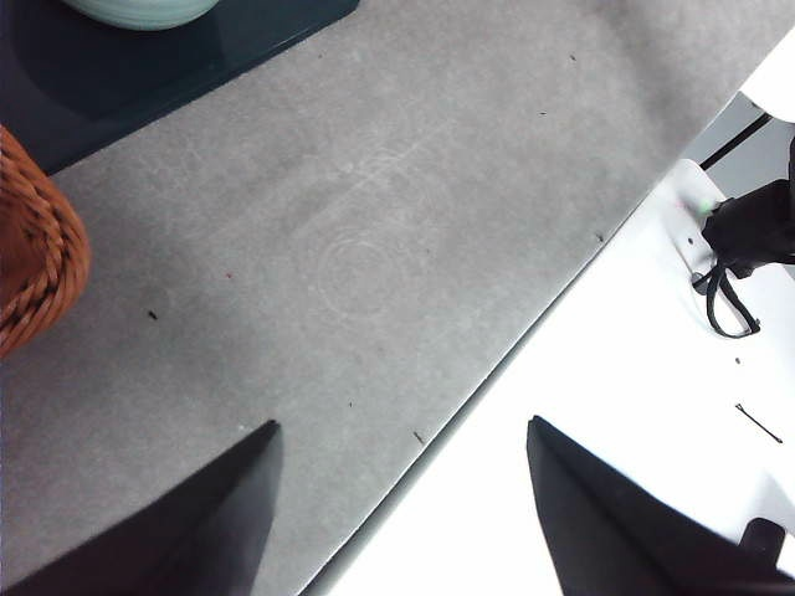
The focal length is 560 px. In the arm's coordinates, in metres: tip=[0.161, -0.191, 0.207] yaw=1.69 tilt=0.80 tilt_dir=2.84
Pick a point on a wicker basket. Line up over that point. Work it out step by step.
Wicker basket: at (45, 255)
Spot straight below the gripper: (265, 480)
Gap right in the picture ≈ -0.102 m
Gap up in the picture ≈ 0.078 m
Picture right, in the arm's axes = (cos(yaw), sin(yaw)) = (cos(1.69), sin(1.69)) = (-0.119, 0.993)
Picture up, in the arm's axes = (-sin(yaw), cos(yaw)) = (-0.993, -0.119)
Move = gap right × picture right + gap up × picture up = -0.102 × (-0.119, 0.993) + 0.078 × (-0.993, -0.119) = (-0.065, -0.111) m
Target = tip + move = (0.161, -0.191) + (-0.065, -0.111) = (0.096, -0.302) m
Distance to move = √((-0.065)² + (-0.111)²) = 0.129 m
Lined up to begin with (within 0.02 m)? 0.129 ≥ 0.02, so no
